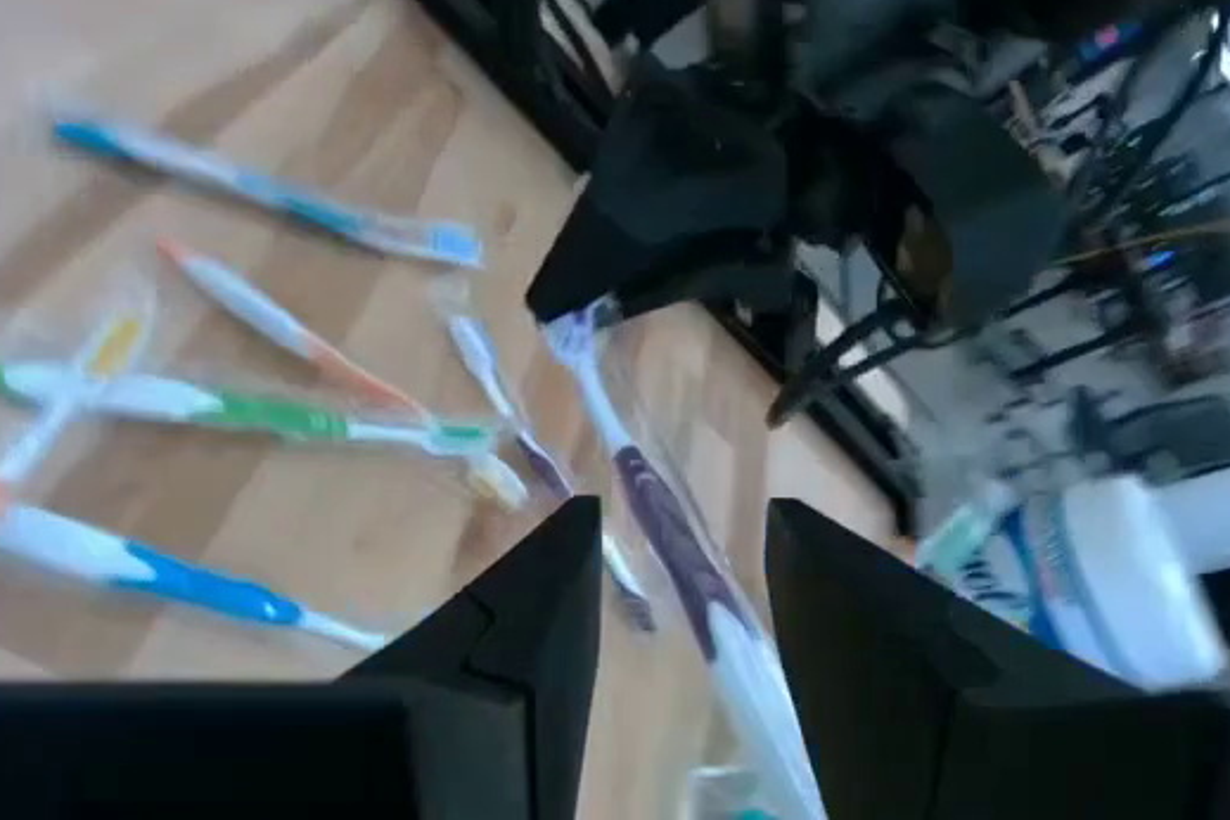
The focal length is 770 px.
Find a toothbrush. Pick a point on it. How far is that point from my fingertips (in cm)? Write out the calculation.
Where the fingertips would meet: at (684, 526), depth ≈ 10.9 cm
Toothbrush: at (413, 238), depth ≈ 38.0 cm
Ahead = object depth − fingertip depth = 38.0 − 10.9 = 27.1 cm
Right of the fingertips ≈ -10.8 cm
Down from the fingertips ≈ -9.6 cm
Distance = √(ahead² + right² + down²) = √(27.1² + (-10.8)² + (-9.6)²) = 30.7 cm
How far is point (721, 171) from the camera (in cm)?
21.2
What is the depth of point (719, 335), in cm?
58.5
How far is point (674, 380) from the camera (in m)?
0.516
